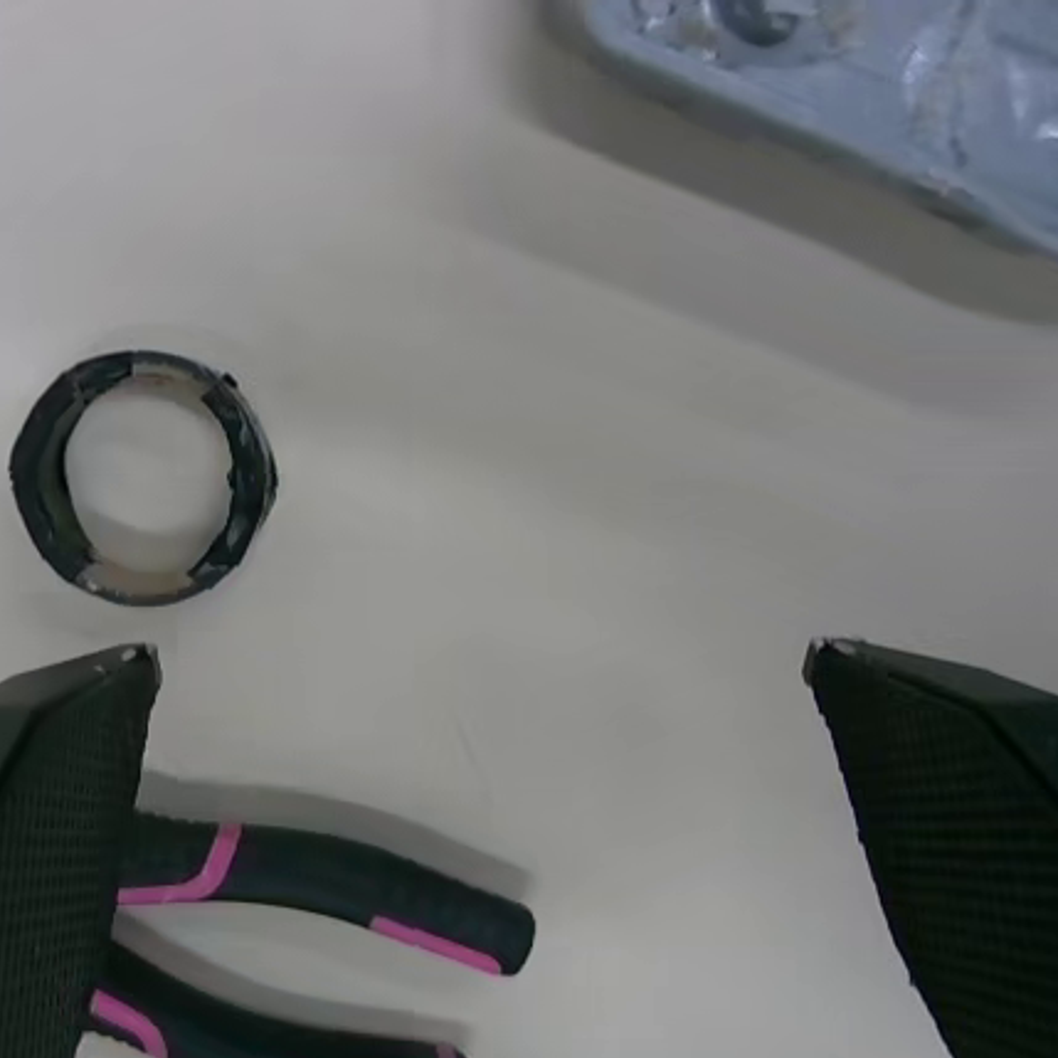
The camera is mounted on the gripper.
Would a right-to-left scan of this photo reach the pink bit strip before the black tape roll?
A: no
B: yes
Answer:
B
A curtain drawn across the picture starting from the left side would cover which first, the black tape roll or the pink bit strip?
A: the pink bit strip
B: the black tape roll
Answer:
B
